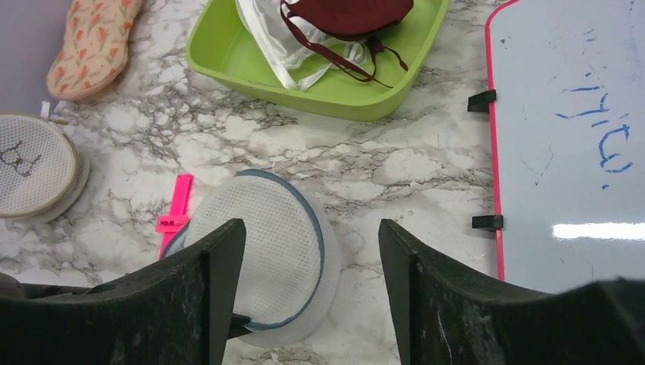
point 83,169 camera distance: 0.549 metres
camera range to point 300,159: 0.462 metres
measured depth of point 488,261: 0.352 metres
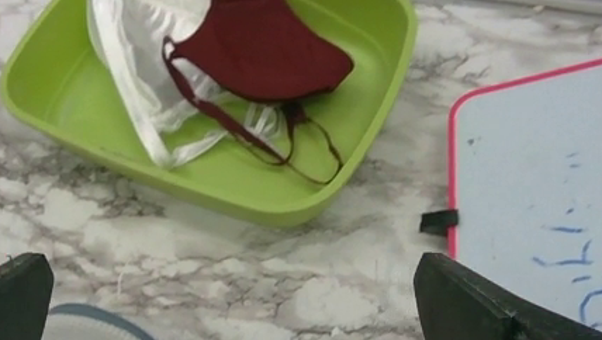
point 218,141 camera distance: 0.587 metres
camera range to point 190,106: 0.592 metres
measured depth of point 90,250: 0.545 metres
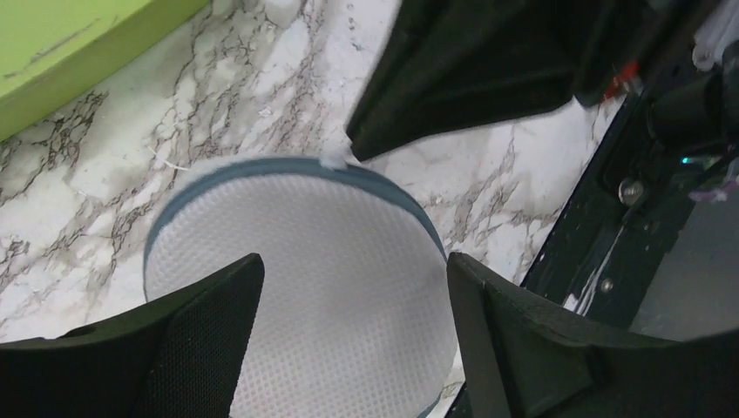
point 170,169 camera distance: 0.291 metres
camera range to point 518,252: 0.354 metres
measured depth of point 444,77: 0.114 metres
